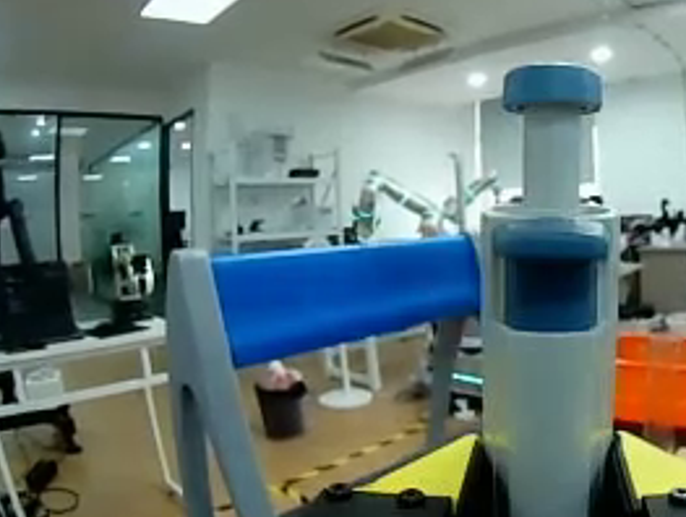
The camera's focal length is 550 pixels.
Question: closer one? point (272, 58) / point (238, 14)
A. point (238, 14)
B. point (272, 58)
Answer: A

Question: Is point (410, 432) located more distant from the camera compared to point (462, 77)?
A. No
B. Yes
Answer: A

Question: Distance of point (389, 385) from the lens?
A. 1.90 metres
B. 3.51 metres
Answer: B

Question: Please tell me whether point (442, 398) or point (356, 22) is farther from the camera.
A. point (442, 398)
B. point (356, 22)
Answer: B

